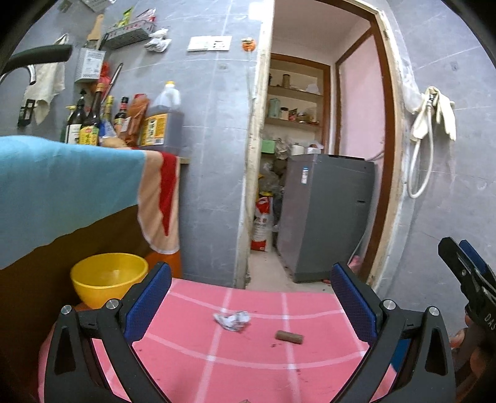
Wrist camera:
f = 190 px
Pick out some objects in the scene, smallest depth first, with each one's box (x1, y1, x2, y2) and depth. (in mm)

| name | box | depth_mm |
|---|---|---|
| brown cylinder | [275, 330, 303, 344] | 225 |
| yellow bowl | [70, 253, 148, 309] | 237 |
| crumpled white paper | [213, 311, 250, 331] | 247 |
| large plastic jug | [141, 81, 184, 155] | 462 |
| dark glass bottle | [114, 97, 129, 136] | 532 |
| gray washing machine | [277, 154, 375, 282] | 1079 |
| red and white sack | [251, 197, 273, 252] | 1649 |

